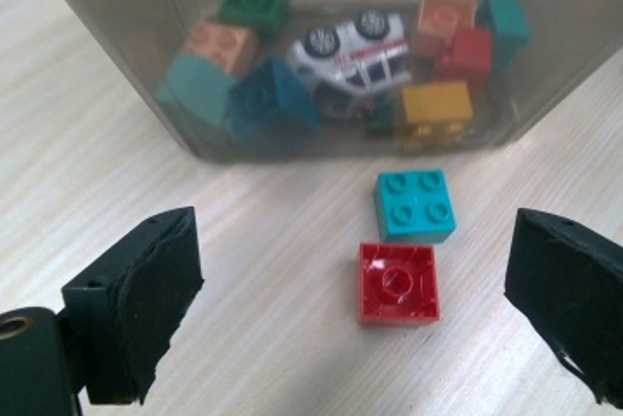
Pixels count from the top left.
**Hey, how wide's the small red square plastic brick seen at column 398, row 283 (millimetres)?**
32

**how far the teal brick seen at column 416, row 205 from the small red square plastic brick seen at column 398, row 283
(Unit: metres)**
0.038

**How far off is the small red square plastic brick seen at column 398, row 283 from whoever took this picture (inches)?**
6.3

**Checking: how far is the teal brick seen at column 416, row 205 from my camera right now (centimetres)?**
17.5

